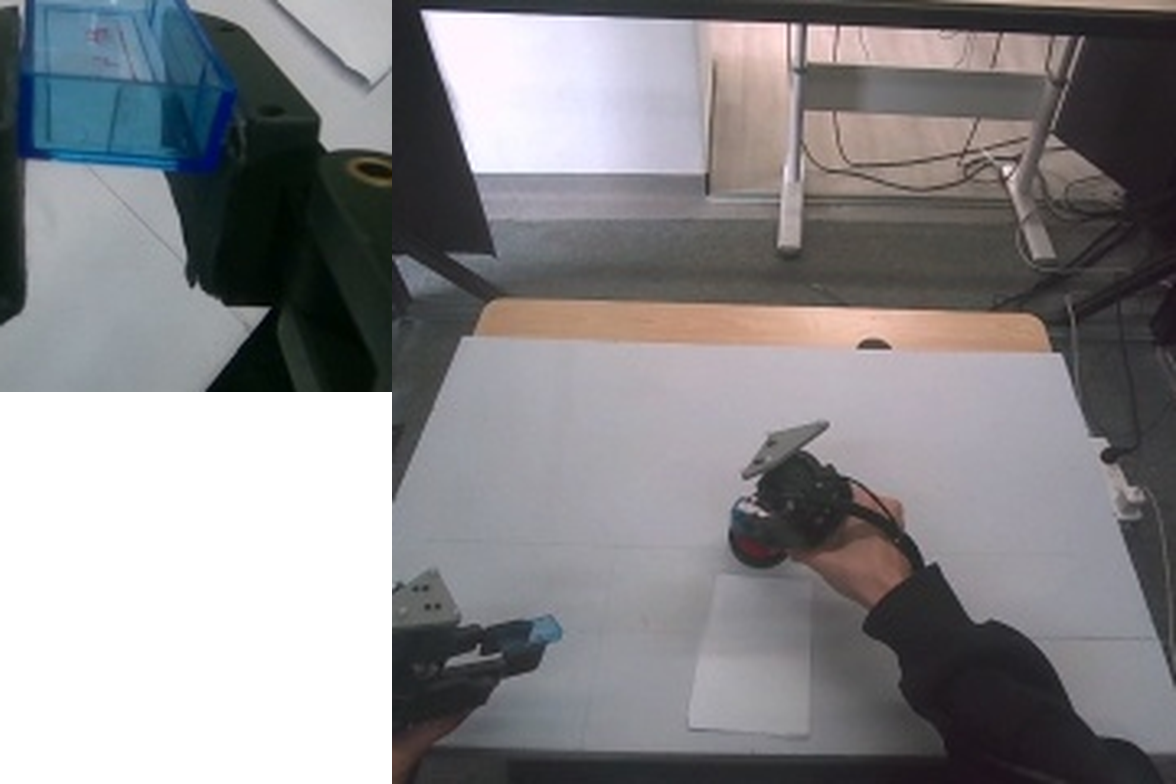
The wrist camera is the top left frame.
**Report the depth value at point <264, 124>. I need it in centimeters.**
9 cm.

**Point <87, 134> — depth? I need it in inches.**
4 in.

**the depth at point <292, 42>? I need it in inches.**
9 in.

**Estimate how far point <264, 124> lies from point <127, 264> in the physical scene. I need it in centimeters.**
11 cm.

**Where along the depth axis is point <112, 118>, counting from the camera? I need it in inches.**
4 in.

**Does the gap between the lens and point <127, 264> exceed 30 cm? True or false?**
False.

